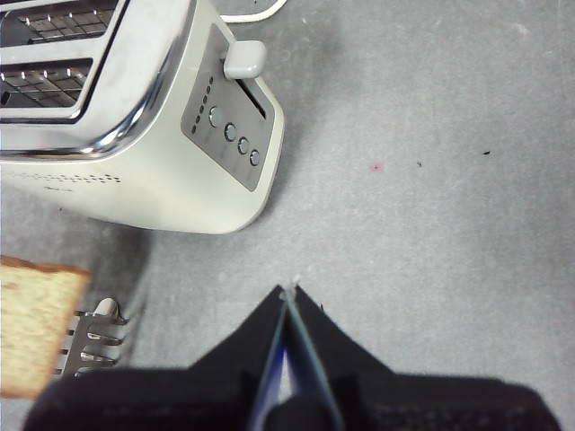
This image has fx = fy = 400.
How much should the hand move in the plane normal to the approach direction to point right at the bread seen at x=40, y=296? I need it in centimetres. The sideways and vertical offset from the gripper's axis to the bread seen at x=40, y=296 is 16.8 centimetres to the left and 7.6 centimetres down.
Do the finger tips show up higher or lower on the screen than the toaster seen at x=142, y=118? In the image, the finger tips appear lower than the toaster seen at x=142, y=118.
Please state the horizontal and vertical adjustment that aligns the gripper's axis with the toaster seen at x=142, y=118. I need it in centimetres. Go 8.5 centimetres to the left and 4.0 centimetres up.
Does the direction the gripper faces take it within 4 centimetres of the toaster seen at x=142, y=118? no
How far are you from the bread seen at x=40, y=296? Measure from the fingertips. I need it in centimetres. Roughly 21.8 centimetres.
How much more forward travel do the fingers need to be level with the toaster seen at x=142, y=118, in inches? Something like 4.6 inches.
